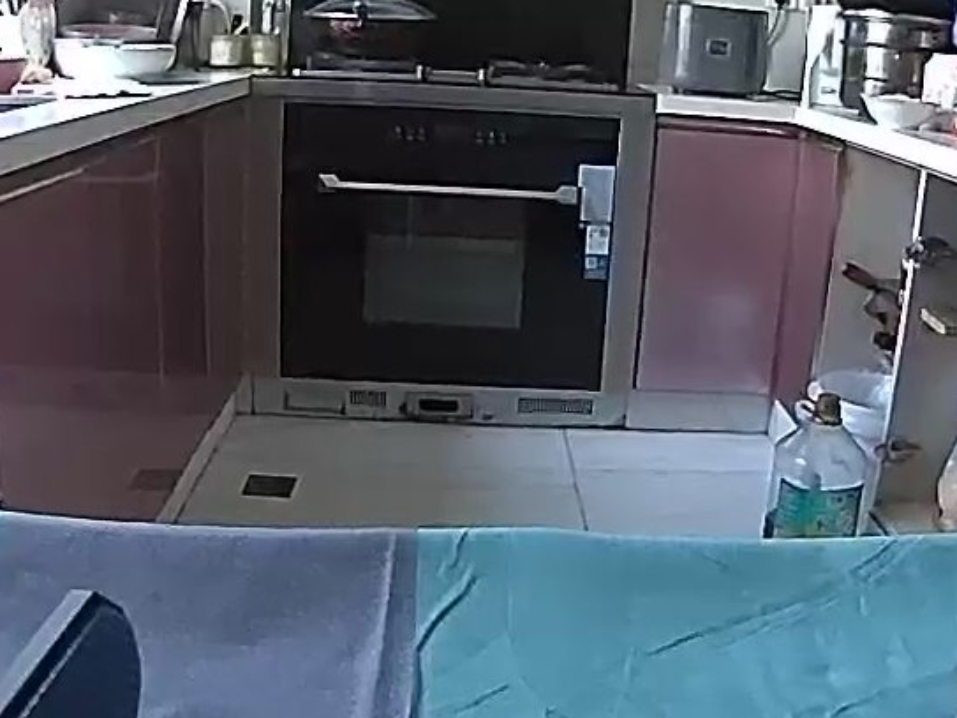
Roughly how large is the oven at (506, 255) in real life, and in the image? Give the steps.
Physical span ≈ 80.6 cm
Edge pixels: (279, 243), (641, 263)
Span in pixels = √((641 − 279)² + (263 − 243)²) = 363 px
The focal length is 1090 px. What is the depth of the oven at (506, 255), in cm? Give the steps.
Distance from the camera = focal length × physical span ÷ span in pixels = 1090 × 80.6 ÷ 363 = 242.0 cm
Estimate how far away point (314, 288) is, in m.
2.37
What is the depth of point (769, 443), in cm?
247.0
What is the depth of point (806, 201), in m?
2.34
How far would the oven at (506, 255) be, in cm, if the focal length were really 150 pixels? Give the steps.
Distance from the camera = focal length × physical span ÷ span in pixels = 150 × 80.6 ÷ 363 = 33.3 cm
